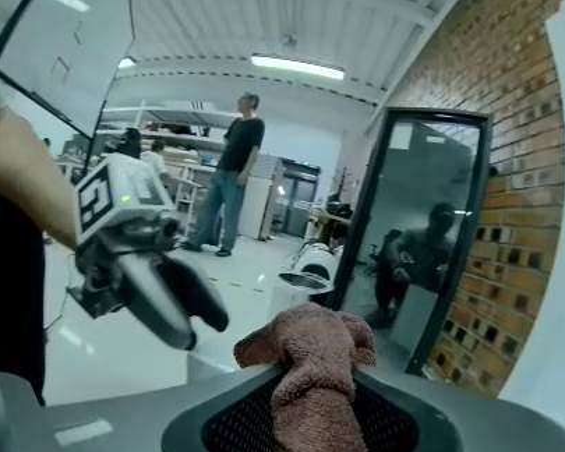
> What's the depth of the surface at (382, 202) in this frame?
about 67.2 centimetres
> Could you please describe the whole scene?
This is an indoor workspace with a pale, shiny floor, shelves at the back and ceiling lights overhead. A person in a dark top and jeans stands in the background, while a gripper-like device with a black-and-white marker is on the left and a bunched brownish cloth is at the bottom. On the right, a dark-framed mirror or glass panel stands by a brick wall and shows a person's reflection.
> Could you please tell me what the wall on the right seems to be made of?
Bricks
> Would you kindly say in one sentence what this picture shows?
It shows a wide-angle view of a workshop-like room, with a gripper-like device on the left, a brownish cloth in the foreground and a person standing in the background.
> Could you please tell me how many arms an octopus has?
An octopus has eight arms.
